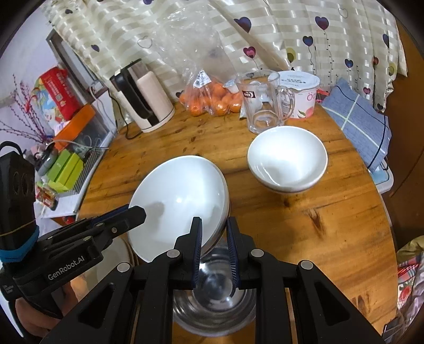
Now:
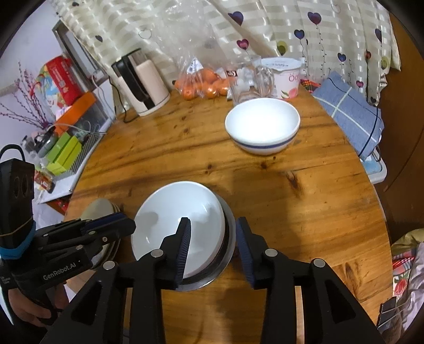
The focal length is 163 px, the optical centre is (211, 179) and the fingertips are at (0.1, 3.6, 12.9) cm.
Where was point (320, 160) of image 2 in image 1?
[341, 194]
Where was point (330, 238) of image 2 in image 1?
[347, 274]
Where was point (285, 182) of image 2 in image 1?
[307, 221]
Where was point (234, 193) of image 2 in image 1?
[257, 236]
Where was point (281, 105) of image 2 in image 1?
[306, 136]
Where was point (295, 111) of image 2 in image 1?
[321, 144]
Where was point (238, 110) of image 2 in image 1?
[260, 142]
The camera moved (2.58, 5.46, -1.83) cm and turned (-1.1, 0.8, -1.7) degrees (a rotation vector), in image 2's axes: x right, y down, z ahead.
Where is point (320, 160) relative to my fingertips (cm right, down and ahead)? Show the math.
Match in image 1: (341, 194)
Lens distortion: too large to triangulate
Estimated depth ≈ 21.0 cm
Right of the camera ≈ 16.8 cm
Down from the camera ≈ -3.0 cm
From the fingertips = (right, down, depth) - fingertips = (16.8, -3.0, 21.0) - (0.1, 3.6, 12.9) = (16.7, -6.6, 8.1) cm
Is that point where the fingertips would close? no
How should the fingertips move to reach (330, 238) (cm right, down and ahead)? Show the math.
Match in image 1: (347, 274)
Lens distortion: too large to triangulate
Estimated depth ≈ 14.8 cm
Right of the camera ≈ 14.2 cm
Down from the camera ≈ 7.0 cm
From the fingertips = (right, down, depth) - fingertips = (14.2, 7.0, 14.8) - (0.1, 3.6, 12.9) = (14.1, 3.4, 1.9) cm
Is that point where the fingertips would close? no
